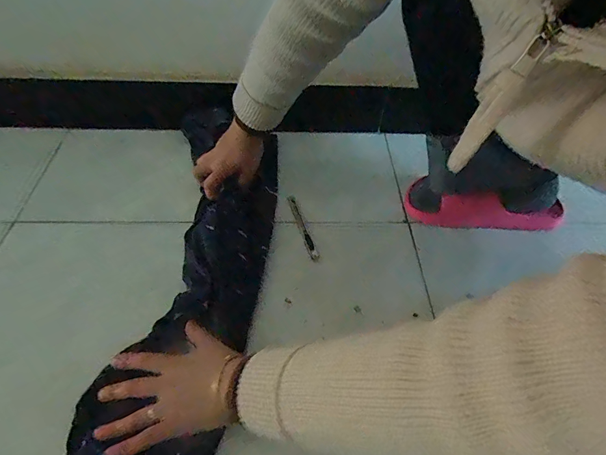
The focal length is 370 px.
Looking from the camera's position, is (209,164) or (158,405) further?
(209,164)

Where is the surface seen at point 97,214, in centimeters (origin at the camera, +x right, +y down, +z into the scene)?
(-31.1, -1.9, 55.3)

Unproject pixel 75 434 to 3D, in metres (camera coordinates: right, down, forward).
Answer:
(-0.227, 0.207, 0.366)

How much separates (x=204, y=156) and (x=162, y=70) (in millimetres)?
137

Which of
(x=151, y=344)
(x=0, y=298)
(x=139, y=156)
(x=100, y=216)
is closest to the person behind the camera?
(x=151, y=344)

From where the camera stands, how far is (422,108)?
675 millimetres

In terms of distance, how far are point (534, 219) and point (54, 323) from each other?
2.251ft

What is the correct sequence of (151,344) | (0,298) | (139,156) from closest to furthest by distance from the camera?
(151,344) → (0,298) → (139,156)

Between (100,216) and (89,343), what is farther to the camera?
(100,216)

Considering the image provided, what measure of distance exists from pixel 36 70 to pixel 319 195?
0.503 metres

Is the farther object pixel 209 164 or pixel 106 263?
pixel 209 164

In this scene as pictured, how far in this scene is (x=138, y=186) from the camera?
602 millimetres

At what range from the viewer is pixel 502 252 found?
0.576 metres

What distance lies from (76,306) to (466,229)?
56.5cm

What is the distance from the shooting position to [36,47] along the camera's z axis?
0.514m

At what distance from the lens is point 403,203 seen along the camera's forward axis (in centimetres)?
59.1

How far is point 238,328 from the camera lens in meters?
0.431

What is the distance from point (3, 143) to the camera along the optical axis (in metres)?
0.667

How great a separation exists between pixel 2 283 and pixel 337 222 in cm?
46.5

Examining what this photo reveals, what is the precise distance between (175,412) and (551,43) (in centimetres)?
40.4

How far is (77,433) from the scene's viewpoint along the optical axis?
36.6 cm

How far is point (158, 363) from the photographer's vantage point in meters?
0.391

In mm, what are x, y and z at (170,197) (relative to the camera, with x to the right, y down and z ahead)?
(-213, -49, 588)
